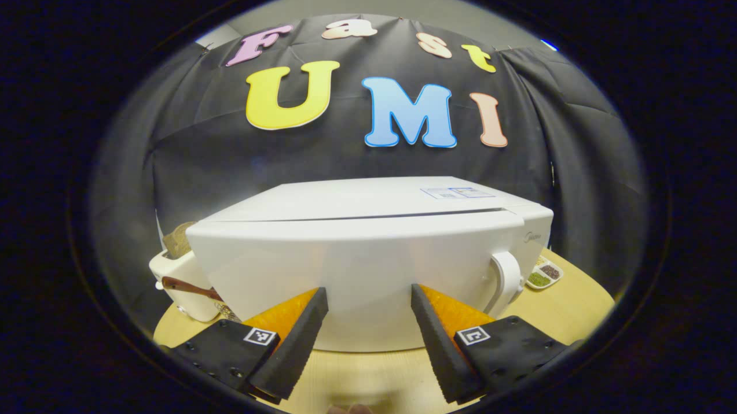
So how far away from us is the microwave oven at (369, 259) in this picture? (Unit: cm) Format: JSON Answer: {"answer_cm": 13.4}
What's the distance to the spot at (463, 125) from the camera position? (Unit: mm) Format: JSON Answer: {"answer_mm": 621}
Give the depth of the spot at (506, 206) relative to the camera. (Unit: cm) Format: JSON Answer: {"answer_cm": 16.9}
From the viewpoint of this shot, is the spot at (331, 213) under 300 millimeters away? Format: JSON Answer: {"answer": true}
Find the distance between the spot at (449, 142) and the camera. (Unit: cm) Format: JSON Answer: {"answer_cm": 62.9}
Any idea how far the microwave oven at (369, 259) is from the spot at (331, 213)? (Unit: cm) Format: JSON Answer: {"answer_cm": 6.2}
